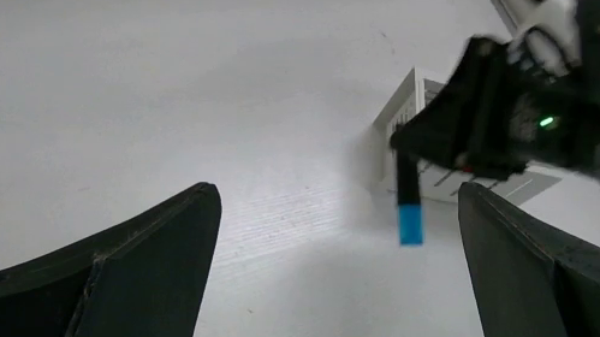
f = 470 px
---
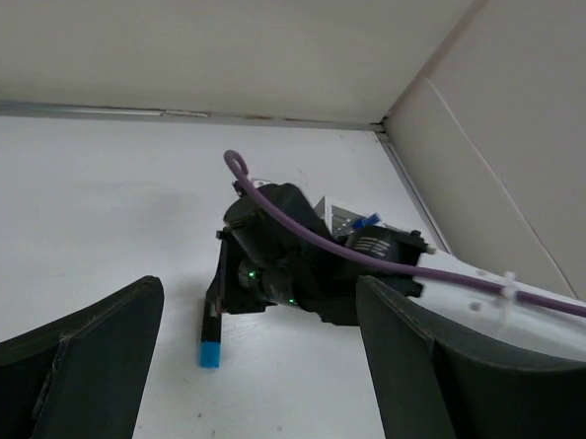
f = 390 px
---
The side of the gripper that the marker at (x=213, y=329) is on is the left.
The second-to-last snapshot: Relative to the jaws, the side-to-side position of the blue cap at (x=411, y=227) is 52 millimetres to the right.
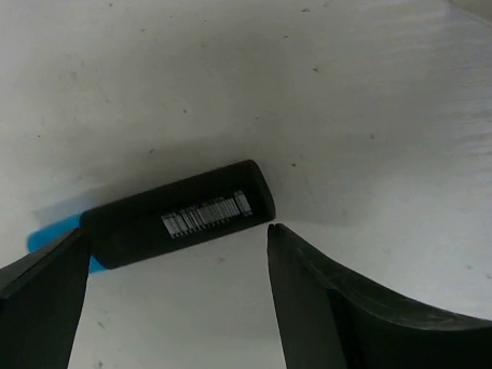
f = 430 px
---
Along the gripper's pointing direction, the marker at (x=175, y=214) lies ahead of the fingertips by 9 millimetres.
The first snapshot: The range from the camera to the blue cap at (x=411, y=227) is 383 millimetres.
